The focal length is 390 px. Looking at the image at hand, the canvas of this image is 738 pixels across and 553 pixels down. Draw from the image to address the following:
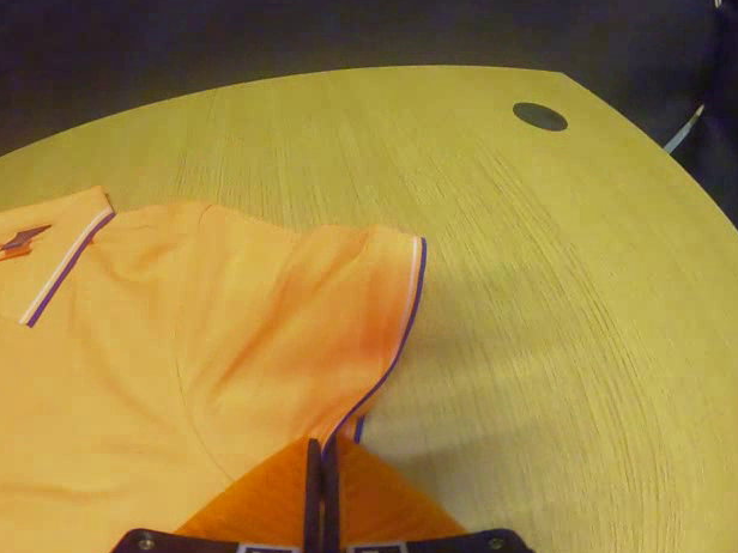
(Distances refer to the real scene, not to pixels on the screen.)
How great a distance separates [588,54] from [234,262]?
55.3 centimetres

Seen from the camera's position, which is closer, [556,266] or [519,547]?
[519,547]

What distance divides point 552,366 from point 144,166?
333 millimetres

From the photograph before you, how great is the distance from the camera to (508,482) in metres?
0.132

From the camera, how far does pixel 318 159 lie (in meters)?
0.267

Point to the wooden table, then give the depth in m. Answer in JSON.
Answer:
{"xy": [573, 320], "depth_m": 0.181}

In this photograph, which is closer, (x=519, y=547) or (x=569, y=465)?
(x=519, y=547)

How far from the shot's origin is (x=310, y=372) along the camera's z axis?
164 millimetres

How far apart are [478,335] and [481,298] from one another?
0.078 feet

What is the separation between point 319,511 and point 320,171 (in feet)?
0.761

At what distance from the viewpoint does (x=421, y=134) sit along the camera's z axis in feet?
0.943

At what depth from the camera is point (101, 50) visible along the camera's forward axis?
28.2cm

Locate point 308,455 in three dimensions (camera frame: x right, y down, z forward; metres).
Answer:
(-0.020, 0.072, 0.122)

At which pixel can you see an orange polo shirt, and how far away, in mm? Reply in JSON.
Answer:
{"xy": [118, 368], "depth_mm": 162}

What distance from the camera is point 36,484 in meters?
0.110

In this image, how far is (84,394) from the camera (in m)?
0.150

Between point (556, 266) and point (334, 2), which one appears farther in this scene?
point (334, 2)

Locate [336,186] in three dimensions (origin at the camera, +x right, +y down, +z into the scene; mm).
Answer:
(-21, -68, 247)

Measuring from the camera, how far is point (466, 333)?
178mm
